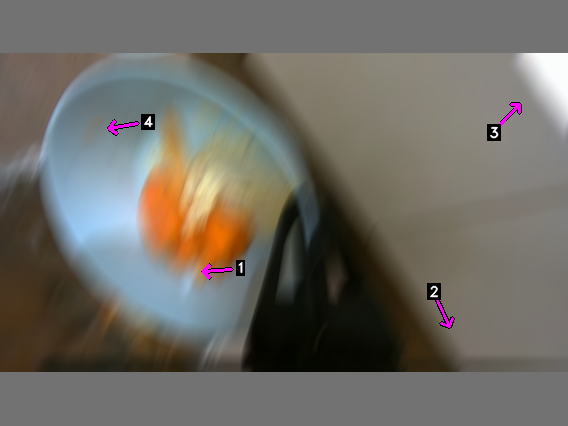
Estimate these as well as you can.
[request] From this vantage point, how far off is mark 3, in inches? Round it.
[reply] Roughly 8 inches.
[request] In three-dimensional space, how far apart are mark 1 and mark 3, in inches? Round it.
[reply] approx 10 inches
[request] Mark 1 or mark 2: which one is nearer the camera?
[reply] Mark 1 is nearer the lens.
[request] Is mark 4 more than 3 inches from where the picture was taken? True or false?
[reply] true
